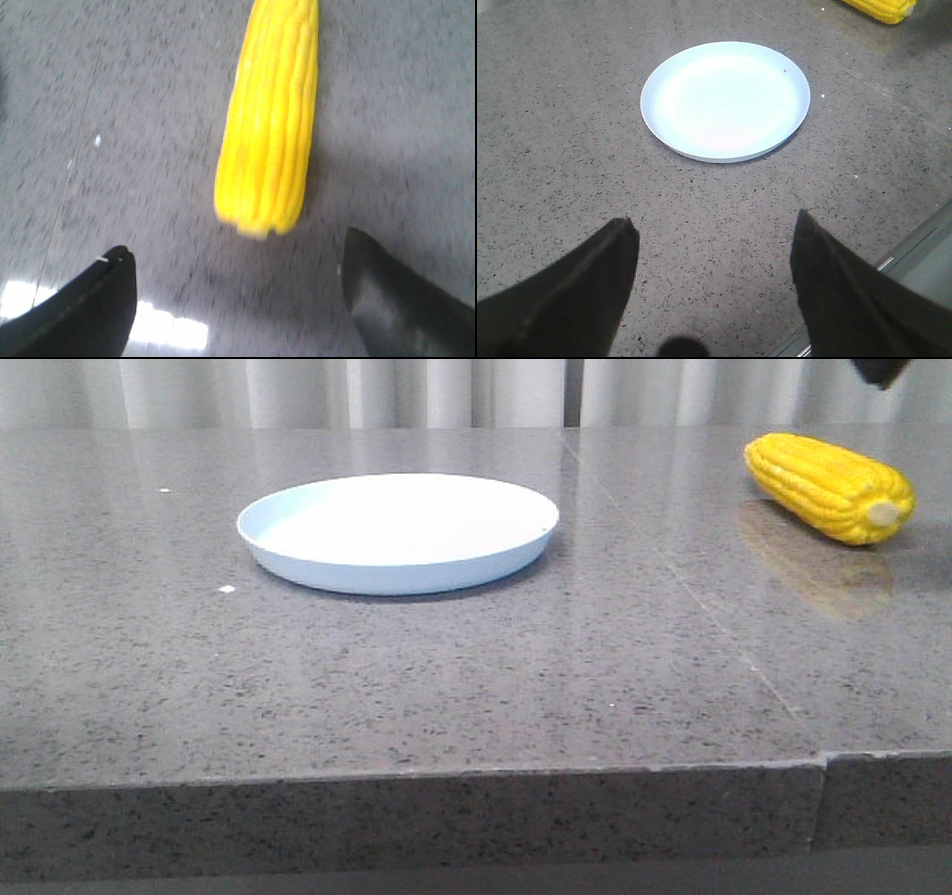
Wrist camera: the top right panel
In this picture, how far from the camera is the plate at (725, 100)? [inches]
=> I'd estimate 16.3 inches.
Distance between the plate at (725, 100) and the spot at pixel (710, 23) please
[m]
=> That's roughly 0.167 metres.
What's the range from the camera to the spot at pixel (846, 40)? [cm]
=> 47.5 centimetres.
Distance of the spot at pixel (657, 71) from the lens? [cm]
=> The camera is 43.0 centimetres from the spot at pixel (657, 71).
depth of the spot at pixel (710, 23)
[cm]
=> Looks like 52.0 centimetres.
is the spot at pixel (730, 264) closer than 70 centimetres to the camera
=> Yes.
